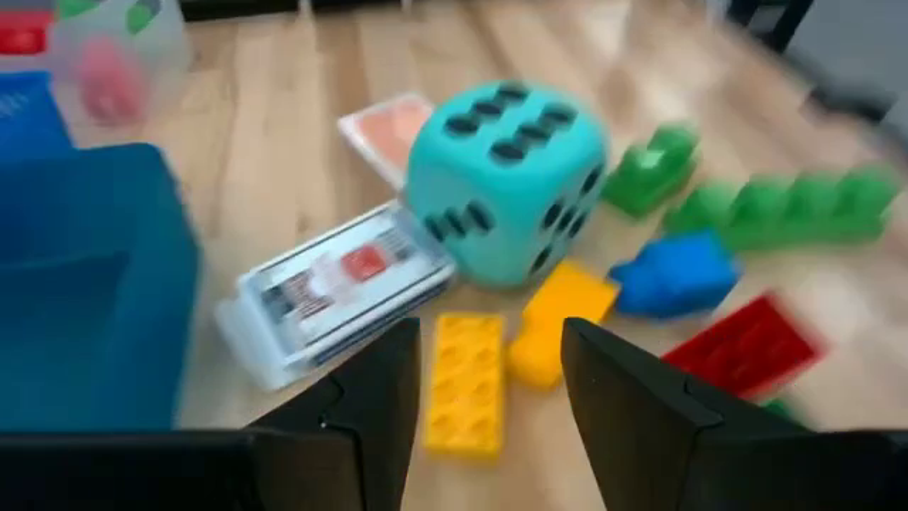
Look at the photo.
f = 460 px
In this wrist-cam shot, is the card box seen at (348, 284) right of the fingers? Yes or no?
no
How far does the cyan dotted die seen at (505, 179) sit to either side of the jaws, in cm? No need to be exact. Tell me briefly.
Around 1 cm right.
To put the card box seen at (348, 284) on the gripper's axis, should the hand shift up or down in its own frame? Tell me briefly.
Move down.
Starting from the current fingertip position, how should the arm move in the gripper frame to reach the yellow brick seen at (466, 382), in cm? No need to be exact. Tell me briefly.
Travel 1 cm left, 6 cm down and 8 cm forward.
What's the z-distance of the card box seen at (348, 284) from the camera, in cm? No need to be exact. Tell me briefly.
I'd estimate 24 cm.
